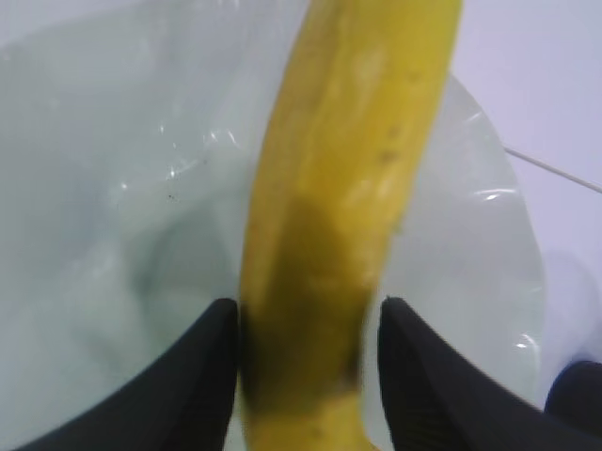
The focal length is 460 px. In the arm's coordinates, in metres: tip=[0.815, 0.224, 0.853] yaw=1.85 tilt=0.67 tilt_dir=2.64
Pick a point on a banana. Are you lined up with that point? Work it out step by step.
Banana: pixel (354, 113)
Where the gripper would land if lowered vertically: (310, 331)
Offset right in the image ≈ -0.011 m, after correcting for the viewing angle (in raw pixels, the point is right of the landing spot)
Offset up in the image ≈ 0.048 m
Image right, in the arm's axes = (cos(yaw), sin(yaw)) = (cos(1.85), sin(1.85)) = (-0.276, 0.961)
Image up, in the arm's axes = (-sin(yaw), cos(yaw)) = (-0.961, -0.276)
Move = offset right · image right + offset up · image up = -0.011 · (-0.276, 0.961) + 0.048 · (-0.961, -0.276) = (-0.043, -0.024) m
New position = tip + move = (0.815, 0.224) + (-0.043, -0.024) = (0.772, 0.200) m
Distance to move = √((-0.043)² + (-0.024)²) = 0.049 m
Lined up (within 0.02 m)? 0.049 ≥ 0.02, so no
